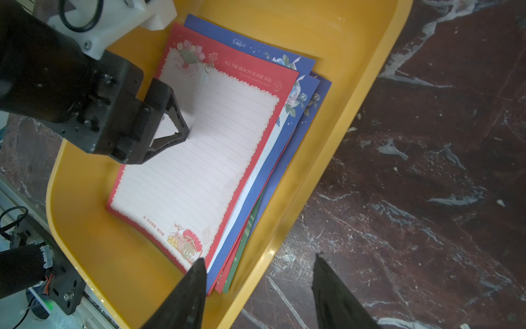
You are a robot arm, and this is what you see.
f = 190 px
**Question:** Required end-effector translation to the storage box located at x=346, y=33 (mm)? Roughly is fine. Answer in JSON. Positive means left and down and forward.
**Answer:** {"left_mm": -82, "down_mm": -111, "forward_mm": 147}

